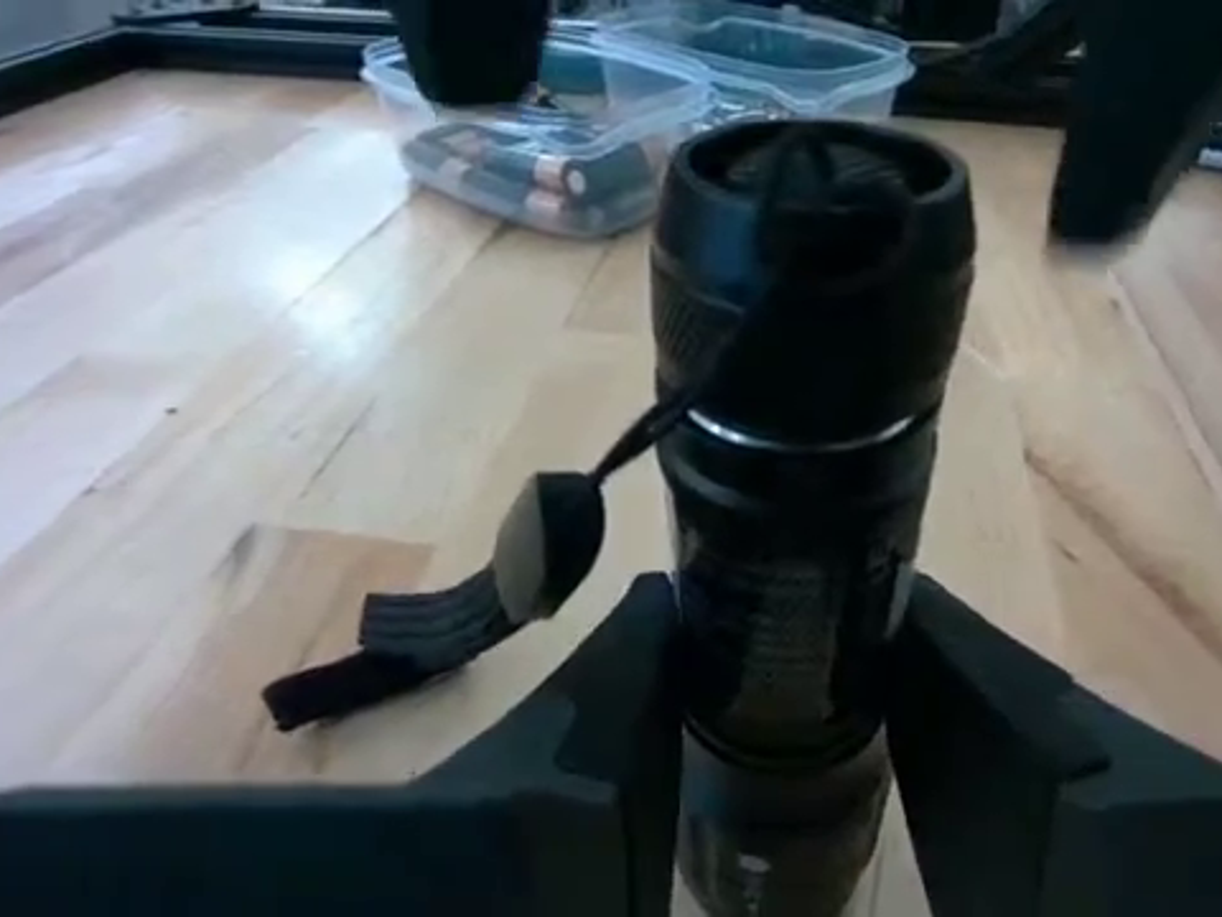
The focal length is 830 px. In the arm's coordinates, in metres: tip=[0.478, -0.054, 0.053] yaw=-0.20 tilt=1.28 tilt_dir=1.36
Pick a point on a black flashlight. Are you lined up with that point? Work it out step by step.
Black flashlight: at (808, 436)
Spot straight below the gripper: (783, 610)
Gap right in the picture ≈ -0.005 m (measured parallel to the ground, though from here the point appears right of the landing spot)
Gap up in the picture ≈ -0.022 m (measured parallel to the ground, though from here the point appears above the landing spot)
Picture right, in the arm's axes = (cos(yaw), sin(yaw)) = (cos(-0.20), sin(-0.20)) = (0.980, -0.199)
Picture up, in the arm's axes = (-sin(yaw), cos(yaw)) = (0.199, 0.980)
Move = gap right * picture right + gap up * picture up = -0.005 * (0.980, -0.199) + (-0.022) * (0.199, 0.980) = (-0.009, -0.021) m
New position = tip + move = (0.478, -0.054) + (-0.009, -0.021) = (0.469, -0.075) m
Distance to move = sqrt((-0.009)^2 + (-0.021)^2) = 0.023 m
Lined up (within 0.02 m)? 0.023 >= 0.02, so no
